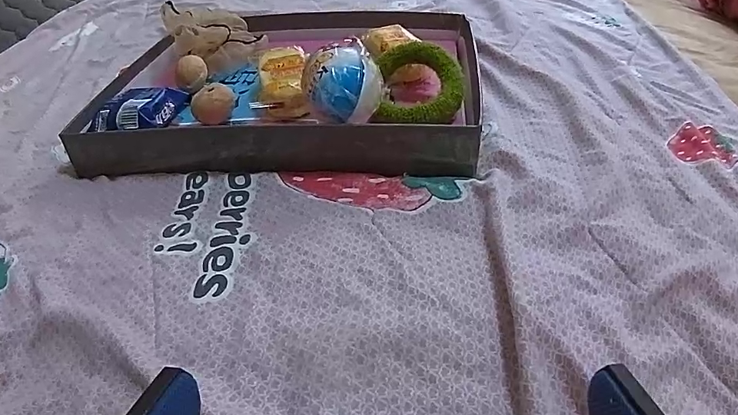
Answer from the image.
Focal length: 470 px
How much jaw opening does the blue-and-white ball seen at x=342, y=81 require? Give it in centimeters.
About 4.6 cm
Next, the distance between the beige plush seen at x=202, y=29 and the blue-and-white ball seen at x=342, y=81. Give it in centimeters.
About 20.3 cm
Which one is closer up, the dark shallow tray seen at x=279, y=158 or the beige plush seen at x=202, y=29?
The dark shallow tray
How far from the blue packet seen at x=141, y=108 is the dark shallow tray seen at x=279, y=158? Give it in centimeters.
About 12.8 cm
